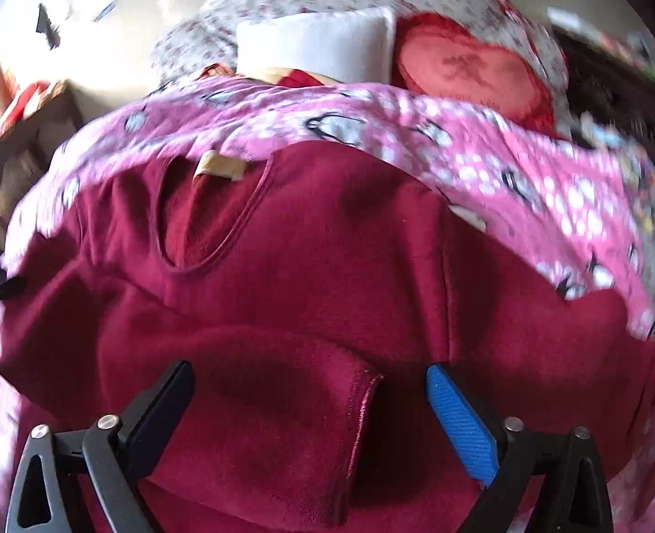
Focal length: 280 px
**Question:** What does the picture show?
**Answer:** Two black gripper jaws, one with a blue pad, are over a maroon top spread on a pink patterned blanket, with pillows behind it.

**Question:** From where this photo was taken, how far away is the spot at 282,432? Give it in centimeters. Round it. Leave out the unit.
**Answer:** 10

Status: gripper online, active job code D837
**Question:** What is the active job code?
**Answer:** The active job code is D837.

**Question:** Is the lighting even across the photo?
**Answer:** No, brightest at the top left

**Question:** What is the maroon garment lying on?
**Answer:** A pink patterned blanket

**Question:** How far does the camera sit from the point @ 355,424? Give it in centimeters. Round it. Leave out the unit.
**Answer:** 9

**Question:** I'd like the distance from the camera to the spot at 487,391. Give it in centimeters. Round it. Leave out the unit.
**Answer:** 10

